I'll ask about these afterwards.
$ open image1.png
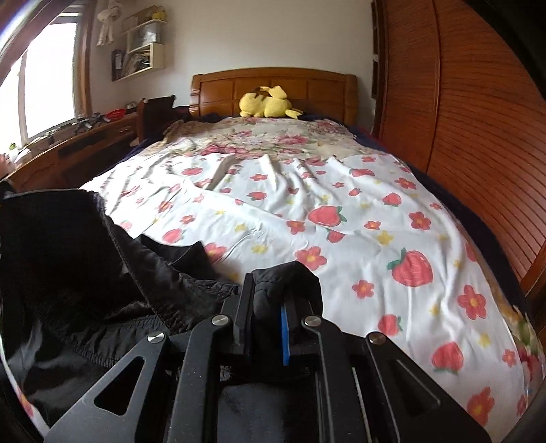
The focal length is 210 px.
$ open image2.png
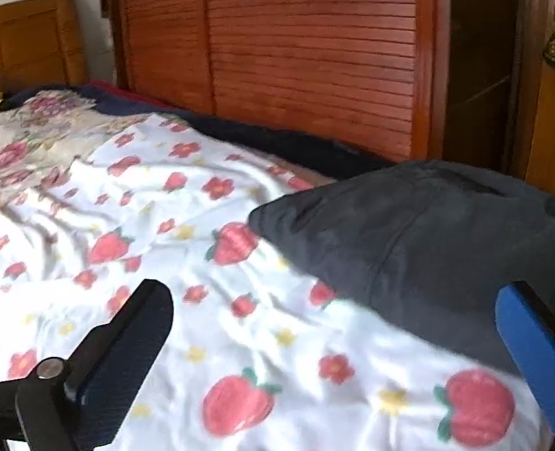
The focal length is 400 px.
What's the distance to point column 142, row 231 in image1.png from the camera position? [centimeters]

39.6cm

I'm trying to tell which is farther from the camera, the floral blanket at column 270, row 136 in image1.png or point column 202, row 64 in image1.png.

point column 202, row 64 in image1.png

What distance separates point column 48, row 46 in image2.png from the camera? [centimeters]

143.6cm

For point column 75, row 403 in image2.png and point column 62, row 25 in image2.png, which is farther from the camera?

point column 62, row 25 in image2.png

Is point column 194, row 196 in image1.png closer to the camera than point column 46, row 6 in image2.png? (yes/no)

yes

